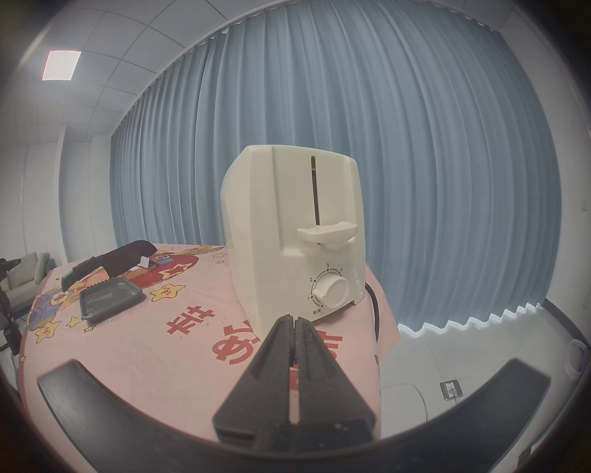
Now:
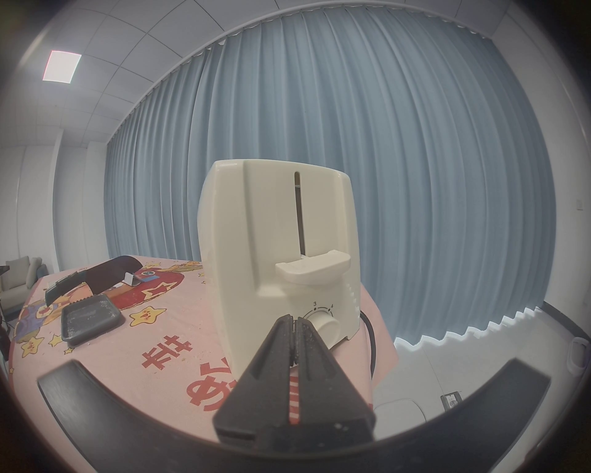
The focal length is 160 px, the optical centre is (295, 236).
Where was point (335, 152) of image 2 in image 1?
[341, 139]
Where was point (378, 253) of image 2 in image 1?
[383, 240]
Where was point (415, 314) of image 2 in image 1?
[418, 302]
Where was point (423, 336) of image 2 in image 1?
[425, 324]
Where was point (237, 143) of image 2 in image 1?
[244, 132]
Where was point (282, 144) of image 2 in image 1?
[289, 132]
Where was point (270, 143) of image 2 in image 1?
[277, 131]
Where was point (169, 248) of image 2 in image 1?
[177, 236]
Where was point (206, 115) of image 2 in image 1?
[211, 104]
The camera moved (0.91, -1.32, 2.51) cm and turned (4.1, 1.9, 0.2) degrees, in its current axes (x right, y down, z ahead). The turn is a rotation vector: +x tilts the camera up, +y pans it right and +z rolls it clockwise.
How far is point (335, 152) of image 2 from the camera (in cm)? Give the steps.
In image 1: (341, 139)
Lens distortion: too large to triangulate
Depth ≈ 73.7 cm
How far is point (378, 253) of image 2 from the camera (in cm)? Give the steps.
In image 1: (383, 240)
Lens distortion: too large to triangulate
Depth ≈ 82.4 cm
